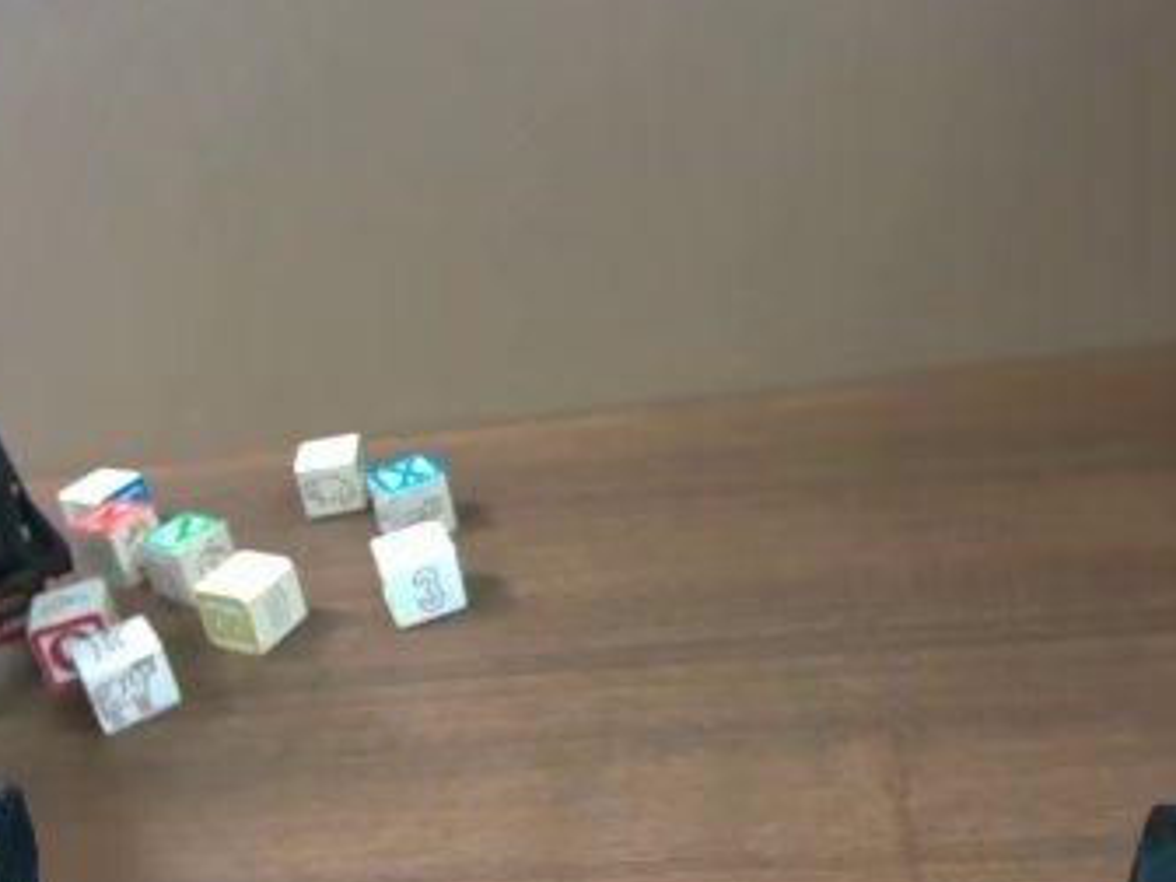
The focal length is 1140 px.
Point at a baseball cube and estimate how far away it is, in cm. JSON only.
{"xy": [253, 589], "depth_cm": 46.2}
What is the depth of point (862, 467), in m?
0.541
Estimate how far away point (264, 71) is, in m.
0.572
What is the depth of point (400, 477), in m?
0.530
